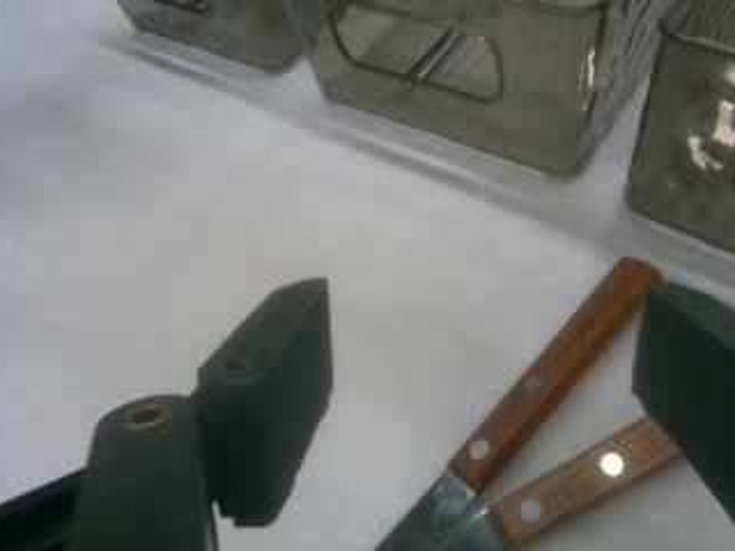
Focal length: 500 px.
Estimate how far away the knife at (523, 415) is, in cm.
15.0
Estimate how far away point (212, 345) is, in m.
0.199
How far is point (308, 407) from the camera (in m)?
0.085
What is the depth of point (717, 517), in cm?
14.2
